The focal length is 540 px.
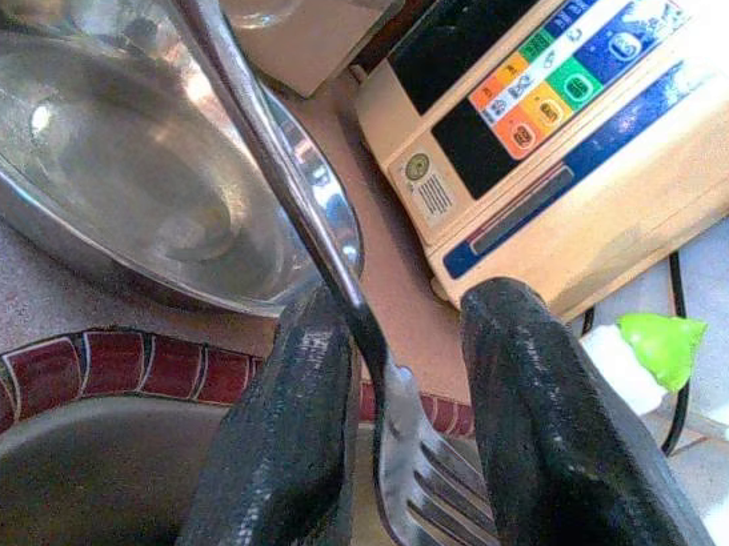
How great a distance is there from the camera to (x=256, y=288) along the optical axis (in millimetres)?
206

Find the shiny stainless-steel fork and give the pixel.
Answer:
(291, 184)

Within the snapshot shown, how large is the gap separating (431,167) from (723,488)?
0.27 m

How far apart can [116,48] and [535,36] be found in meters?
0.23

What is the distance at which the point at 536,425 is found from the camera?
0.208 ft

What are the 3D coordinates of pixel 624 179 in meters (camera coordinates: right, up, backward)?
(0.129, 0.047, -0.263)

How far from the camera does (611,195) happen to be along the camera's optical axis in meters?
0.27

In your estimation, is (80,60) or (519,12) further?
(519,12)

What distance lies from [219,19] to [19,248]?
123 millimetres

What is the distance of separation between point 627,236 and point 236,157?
0.22 metres

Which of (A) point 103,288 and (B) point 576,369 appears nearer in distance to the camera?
(B) point 576,369

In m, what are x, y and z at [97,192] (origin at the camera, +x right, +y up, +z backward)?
(-0.096, 0.029, -0.191)

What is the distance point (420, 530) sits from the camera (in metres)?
0.10

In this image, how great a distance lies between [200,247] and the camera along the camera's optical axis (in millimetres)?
207

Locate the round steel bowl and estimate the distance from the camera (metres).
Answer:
[103,136], 0.211 metres

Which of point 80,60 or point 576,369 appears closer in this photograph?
point 576,369

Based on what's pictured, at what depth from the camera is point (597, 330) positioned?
0.982ft

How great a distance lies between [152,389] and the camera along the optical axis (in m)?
0.16

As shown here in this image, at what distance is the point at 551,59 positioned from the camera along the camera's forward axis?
0.30 m
